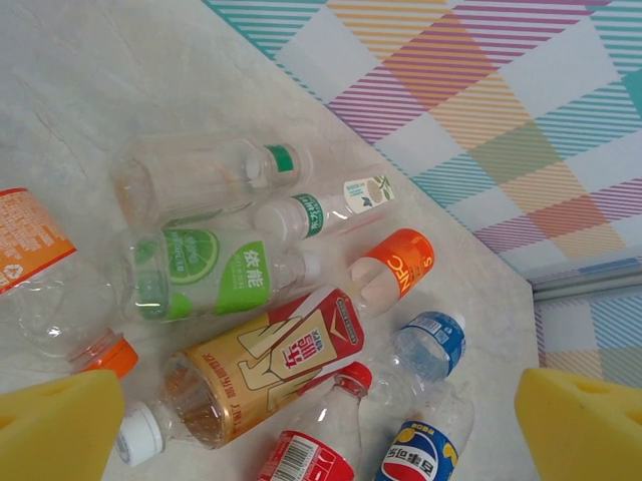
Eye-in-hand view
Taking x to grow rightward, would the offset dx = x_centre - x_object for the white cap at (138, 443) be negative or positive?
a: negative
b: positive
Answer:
b
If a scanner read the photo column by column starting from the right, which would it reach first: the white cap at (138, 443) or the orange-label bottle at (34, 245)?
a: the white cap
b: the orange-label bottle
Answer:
a
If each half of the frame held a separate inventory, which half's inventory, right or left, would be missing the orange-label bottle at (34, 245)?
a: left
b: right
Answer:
b
